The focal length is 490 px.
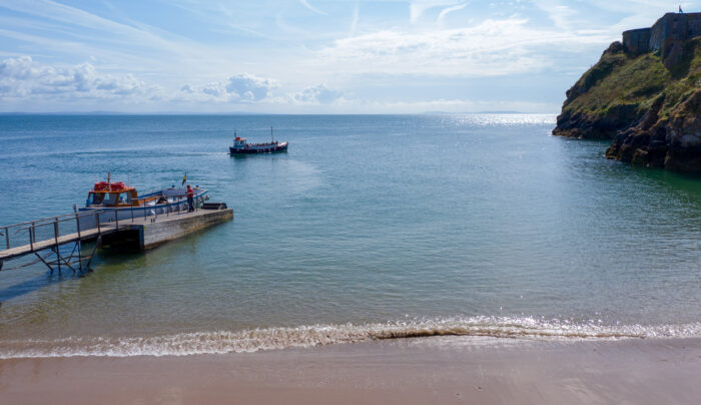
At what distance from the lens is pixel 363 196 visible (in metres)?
39.2

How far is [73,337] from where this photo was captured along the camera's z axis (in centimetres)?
1479

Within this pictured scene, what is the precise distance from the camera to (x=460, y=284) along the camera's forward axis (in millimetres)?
19000

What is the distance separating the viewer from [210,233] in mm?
28672

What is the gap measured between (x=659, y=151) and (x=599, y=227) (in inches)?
1252

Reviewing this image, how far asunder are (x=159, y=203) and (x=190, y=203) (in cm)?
185

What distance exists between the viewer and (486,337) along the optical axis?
47.3 ft

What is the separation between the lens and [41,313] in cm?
1669

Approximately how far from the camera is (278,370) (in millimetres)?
12453

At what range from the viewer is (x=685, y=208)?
107ft

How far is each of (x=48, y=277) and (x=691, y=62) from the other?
91.7m

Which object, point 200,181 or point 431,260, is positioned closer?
point 431,260

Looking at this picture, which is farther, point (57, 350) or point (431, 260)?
point (431, 260)

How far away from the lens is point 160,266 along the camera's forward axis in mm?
22375

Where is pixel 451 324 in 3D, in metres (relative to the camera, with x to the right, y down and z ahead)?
(3.17, 3.83, 15.41)

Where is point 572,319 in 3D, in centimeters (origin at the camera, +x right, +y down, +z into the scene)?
(714, 375, 1575)

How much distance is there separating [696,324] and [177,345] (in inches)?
615

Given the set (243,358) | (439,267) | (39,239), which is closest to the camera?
(243,358)

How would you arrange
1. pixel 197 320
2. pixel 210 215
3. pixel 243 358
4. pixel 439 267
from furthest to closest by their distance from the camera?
pixel 210 215 > pixel 439 267 > pixel 197 320 > pixel 243 358

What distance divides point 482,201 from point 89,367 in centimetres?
2923

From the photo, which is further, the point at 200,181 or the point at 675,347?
the point at 200,181

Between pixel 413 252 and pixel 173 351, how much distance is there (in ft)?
41.4

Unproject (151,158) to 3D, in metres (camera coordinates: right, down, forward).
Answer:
(-30.99, -6.79, 76.31)
